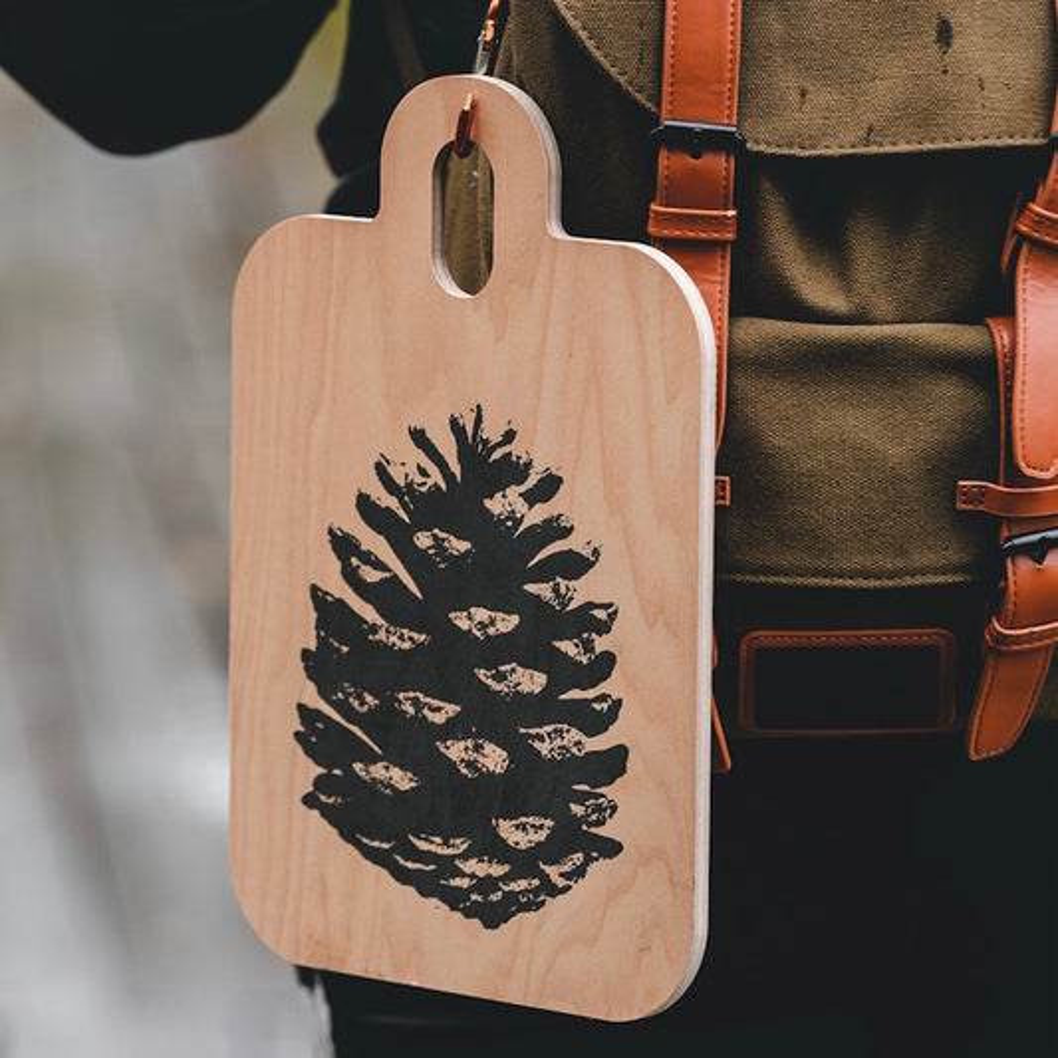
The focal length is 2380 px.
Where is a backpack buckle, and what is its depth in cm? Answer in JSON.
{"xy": [697, 137], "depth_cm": 96.5}
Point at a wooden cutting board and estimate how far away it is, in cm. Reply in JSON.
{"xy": [469, 594], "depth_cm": 96.4}
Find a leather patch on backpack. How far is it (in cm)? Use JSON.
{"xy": [846, 681], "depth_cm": 101.9}
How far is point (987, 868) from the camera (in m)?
1.102
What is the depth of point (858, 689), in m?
1.019
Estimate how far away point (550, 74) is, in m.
0.994
